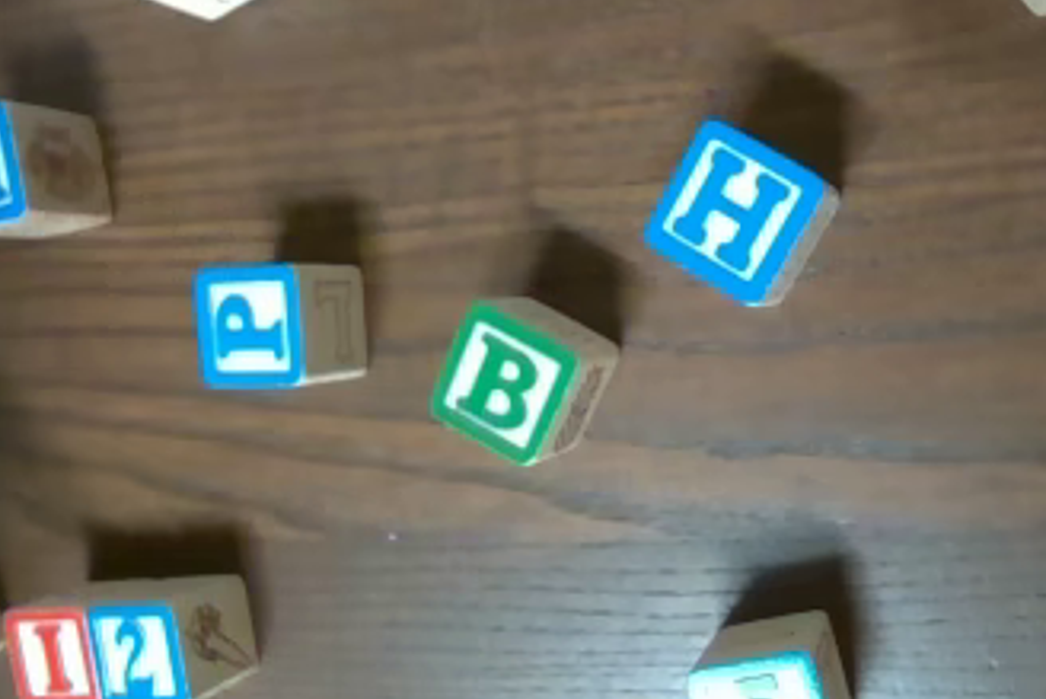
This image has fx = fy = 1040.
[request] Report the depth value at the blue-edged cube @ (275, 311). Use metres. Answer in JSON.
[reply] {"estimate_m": 0.253}
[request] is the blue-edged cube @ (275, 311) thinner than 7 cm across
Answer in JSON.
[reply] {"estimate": true}
